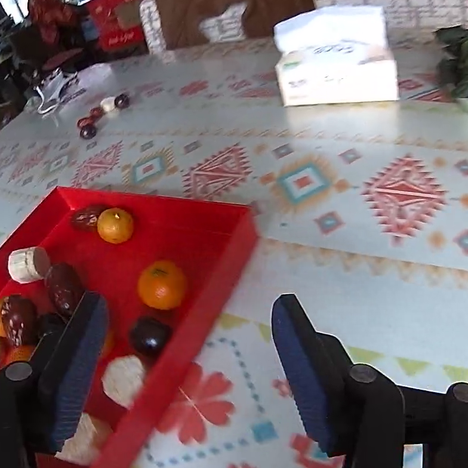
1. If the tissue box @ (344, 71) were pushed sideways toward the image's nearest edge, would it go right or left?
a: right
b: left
a
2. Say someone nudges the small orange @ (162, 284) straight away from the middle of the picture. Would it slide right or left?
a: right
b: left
b
